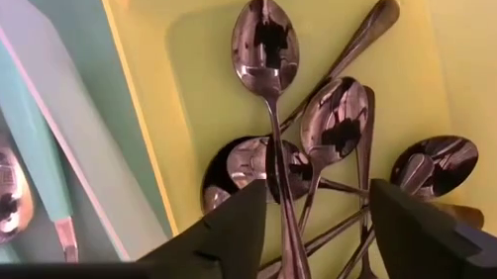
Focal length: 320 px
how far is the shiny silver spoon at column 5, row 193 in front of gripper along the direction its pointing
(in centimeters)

Around 5 centimeters

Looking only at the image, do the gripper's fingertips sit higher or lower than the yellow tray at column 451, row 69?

Lower

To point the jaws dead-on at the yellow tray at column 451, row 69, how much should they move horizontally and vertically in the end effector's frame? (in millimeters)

90 millimeters right; 28 millimeters up

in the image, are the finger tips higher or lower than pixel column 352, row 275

Higher

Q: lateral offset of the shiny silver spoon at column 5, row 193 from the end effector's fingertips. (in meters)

0.16 meters left

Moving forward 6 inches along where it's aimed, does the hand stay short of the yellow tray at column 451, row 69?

No

